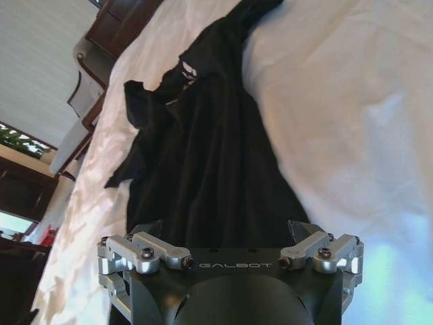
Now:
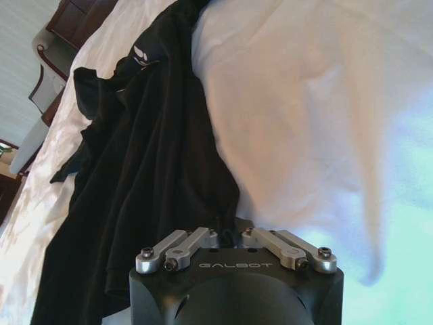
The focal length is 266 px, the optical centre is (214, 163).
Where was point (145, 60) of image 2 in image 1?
[194, 75]
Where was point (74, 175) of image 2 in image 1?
[128, 181]
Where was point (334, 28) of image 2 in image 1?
[395, 57]
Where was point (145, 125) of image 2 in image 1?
[200, 139]
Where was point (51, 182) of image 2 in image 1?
[105, 187]
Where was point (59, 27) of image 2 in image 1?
[97, 36]
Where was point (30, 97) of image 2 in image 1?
[69, 102]
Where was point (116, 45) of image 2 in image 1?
[158, 56]
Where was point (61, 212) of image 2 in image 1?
[118, 215]
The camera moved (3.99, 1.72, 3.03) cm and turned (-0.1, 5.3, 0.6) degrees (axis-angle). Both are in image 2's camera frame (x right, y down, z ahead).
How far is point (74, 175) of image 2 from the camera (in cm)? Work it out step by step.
Same point in image 1: (128, 181)
Lens distortion: small
With the camera's turn undone = (128, 181) rotated by (0.1, -5.3, -0.6) degrees = (100, 182)
Shift in x = 100 − 74 = 26 px
Pixels from centre = 100 − 214 = -114 px
Depth = (focal length × move right − pixels from centre × move ahead) ÷ shift = (266 × 3.99 − (-114) × 3.03) ÷ 26 = (1061.34 − (-345.42)) ÷ 26 = 1406.76 ÷ 26 = 54.1 cm
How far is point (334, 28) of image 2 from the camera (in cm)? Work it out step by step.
Same point in image 1: (395, 57)
Lens distortion: small
With the camera's turn undone = (395, 57) rotated by (0.1, -5.3, -0.6) degrees = (360, 61)
Shift in y = 61 − 28 = 33 px
Pixels from centre = 61 − 163 = -102 px
Depth = (focal length × move down − pixels from centre × move ahead) ÷ shift = (266 × 1.72 − (-102) × 3.03) ÷ 33 = (457.52 − (-309.06)) ÷ 33 = 766.58 ÷ 33 = 23.2 cm
